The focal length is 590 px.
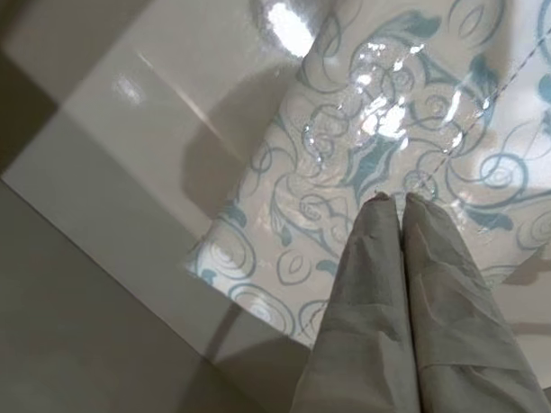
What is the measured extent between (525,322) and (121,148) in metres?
0.187

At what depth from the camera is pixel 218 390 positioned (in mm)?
326

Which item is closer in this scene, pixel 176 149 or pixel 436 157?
pixel 436 157

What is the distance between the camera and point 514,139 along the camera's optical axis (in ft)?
0.524

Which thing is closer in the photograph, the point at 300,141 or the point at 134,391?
the point at 300,141

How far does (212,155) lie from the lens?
247 mm

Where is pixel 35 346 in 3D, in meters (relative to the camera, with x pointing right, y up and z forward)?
(-0.108, -0.064, 0.275)

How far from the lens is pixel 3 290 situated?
0.902 feet

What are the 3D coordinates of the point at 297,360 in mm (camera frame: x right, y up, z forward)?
(12, -82, 307)

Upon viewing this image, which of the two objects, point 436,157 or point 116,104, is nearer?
point 436,157

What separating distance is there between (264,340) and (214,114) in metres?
0.127

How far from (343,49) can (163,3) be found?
3.18 inches

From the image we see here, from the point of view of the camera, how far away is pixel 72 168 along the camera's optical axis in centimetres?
27.8

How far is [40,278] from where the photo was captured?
28.8 cm

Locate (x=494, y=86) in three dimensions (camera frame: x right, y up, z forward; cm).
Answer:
(6.0, 3.3, 15.5)

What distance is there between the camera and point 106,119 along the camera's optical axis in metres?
0.256

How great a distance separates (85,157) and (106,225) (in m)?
0.037

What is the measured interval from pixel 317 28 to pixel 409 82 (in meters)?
0.050

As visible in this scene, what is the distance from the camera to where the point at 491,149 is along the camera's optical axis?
0.538ft

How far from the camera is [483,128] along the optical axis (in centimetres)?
16.2
